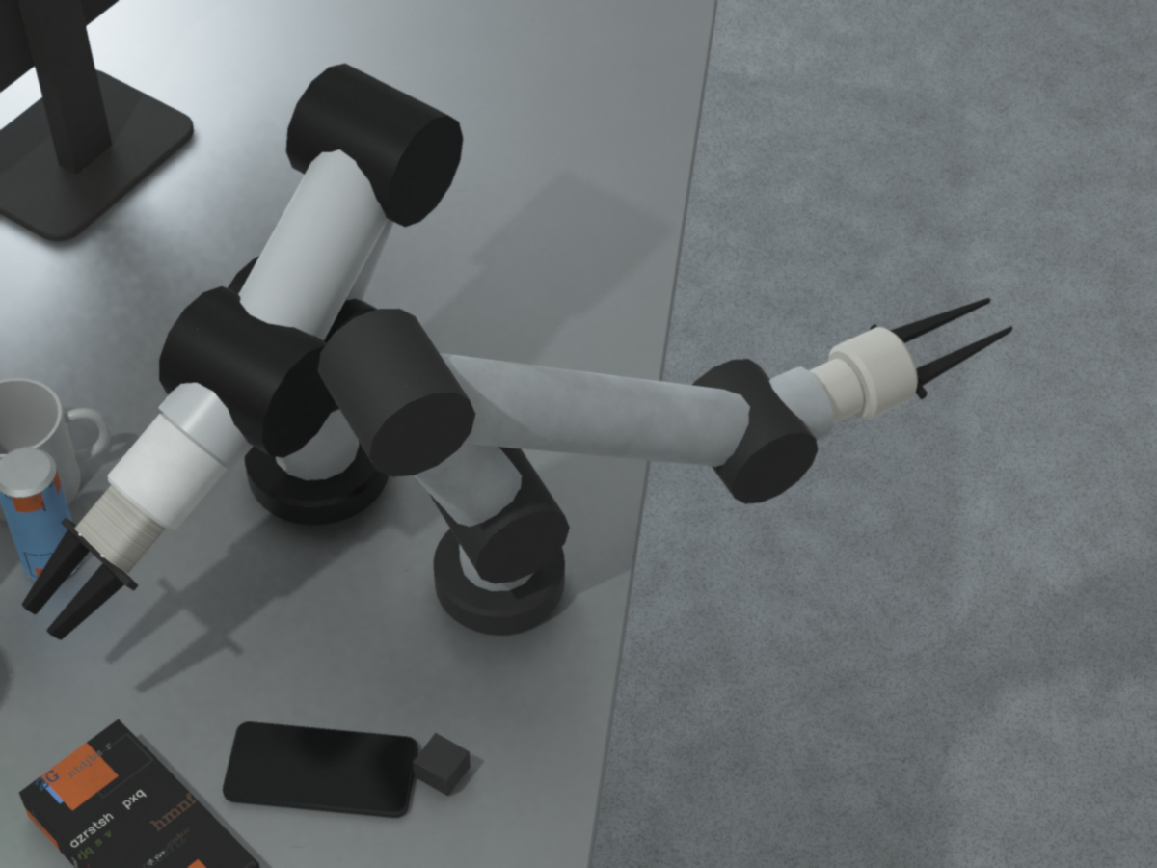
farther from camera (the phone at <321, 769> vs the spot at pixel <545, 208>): The spot at pixel <545, 208>.
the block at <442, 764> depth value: 1.7 meters.
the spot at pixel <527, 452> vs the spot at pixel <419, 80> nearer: The spot at pixel <527, 452>.
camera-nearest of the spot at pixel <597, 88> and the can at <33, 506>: The can at <33, 506>.
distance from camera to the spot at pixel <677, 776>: 2.7 meters.
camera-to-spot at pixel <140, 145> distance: 2.2 meters.
